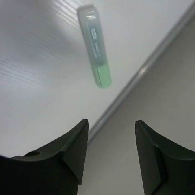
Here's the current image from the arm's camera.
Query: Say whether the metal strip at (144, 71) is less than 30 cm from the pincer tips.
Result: Yes.
